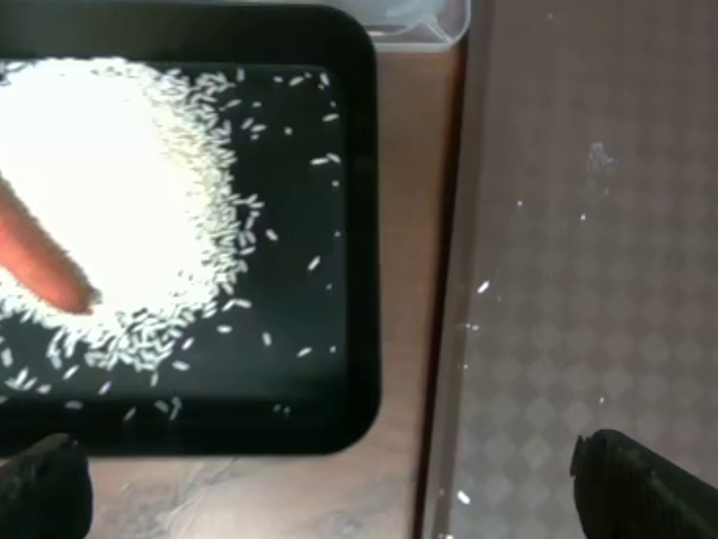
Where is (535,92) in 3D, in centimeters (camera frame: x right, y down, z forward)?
(8.7, -8.8, 31.6)

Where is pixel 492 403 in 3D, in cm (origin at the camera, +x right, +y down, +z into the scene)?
(6.1, 6.1, 29.6)

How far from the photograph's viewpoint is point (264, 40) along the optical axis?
0.934 ft

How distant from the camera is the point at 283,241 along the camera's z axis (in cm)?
29.3

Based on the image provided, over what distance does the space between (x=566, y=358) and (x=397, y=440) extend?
0.289 feet

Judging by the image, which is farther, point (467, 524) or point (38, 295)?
point (467, 524)

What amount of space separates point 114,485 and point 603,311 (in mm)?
237

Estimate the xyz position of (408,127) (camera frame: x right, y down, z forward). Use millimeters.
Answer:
(24, -69, 307)

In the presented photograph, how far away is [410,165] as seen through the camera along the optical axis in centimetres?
30.5

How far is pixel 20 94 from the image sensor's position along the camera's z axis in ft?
0.938

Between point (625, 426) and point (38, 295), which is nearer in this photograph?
point (38, 295)

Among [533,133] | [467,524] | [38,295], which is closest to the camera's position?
[38,295]

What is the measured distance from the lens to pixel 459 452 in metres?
0.292

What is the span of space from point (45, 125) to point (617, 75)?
11.06 inches

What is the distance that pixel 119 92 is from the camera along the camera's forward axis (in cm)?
29.1

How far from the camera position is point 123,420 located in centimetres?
27.6

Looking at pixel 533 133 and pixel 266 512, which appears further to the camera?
pixel 533 133

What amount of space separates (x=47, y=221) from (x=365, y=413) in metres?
0.166

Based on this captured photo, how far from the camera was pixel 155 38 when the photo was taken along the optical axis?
28.1cm

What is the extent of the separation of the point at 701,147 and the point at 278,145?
0.695 ft

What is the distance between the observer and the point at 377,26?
0.994 ft

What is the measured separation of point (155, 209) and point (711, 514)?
0.854ft

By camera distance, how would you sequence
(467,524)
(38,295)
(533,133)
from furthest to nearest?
(533,133) > (467,524) > (38,295)
